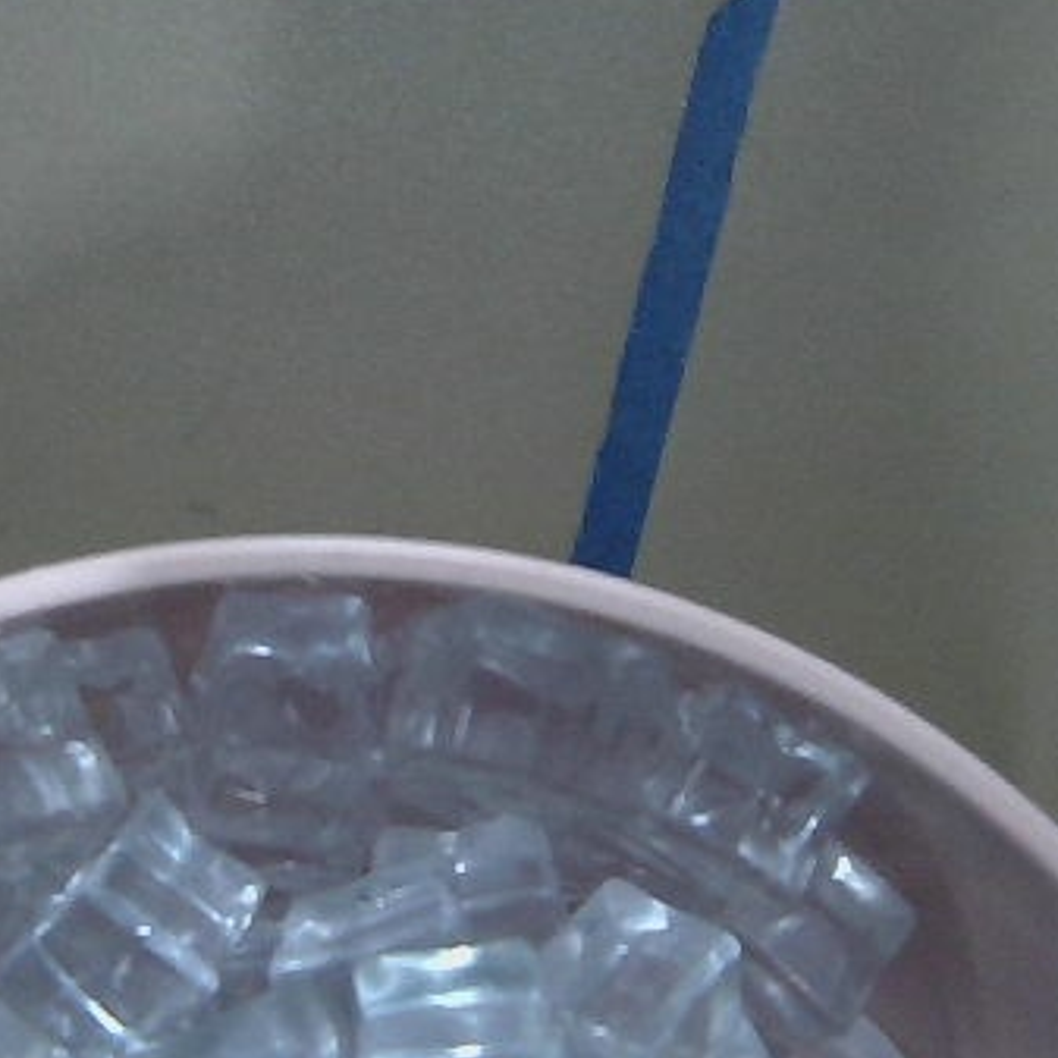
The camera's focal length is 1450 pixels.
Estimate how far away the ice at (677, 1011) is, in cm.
17.8
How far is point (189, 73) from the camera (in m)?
0.223
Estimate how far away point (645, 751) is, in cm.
17.0
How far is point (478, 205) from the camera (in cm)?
22.5
